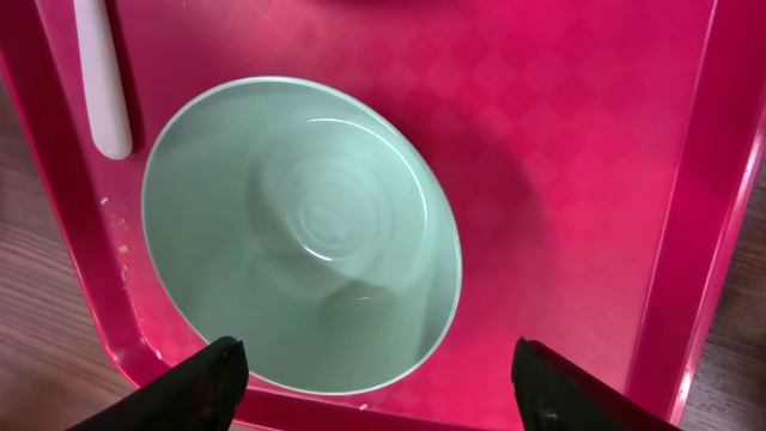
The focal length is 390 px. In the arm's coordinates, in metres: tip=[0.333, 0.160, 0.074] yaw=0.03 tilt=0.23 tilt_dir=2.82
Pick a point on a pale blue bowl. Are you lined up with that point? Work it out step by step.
Pale blue bowl: pixel (299, 234)
Going straight down, the gripper lands at: (420, 234)
Error right in the picture ≈ -0.057 m
Error up in the picture ≈ -0.007 m
Picture right, in the arm's axes = (cos(yaw), sin(yaw)) = (cos(0.03), sin(0.03)) = (1.000, 0.030)
Picture up, in the arm's axes = (-sin(yaw), cos(yaw)) = (-0.030, 1.000)
Move = error right × picture right + error up × picture up = -0.057 × (1.000, 0.030) + (-0.007) × (-0.030, 1.000) = (-0.057, -0.009) m
Target = tip + move = (0.333, 0.160) + (-0.057, -0.009) = (0.276, 0.151) m
Distance to move = √((-0.057)² + (-0.009)²) = 0.058 m
Lined up (within 0.02 m)? 0.058 ≥ 0.02, so no
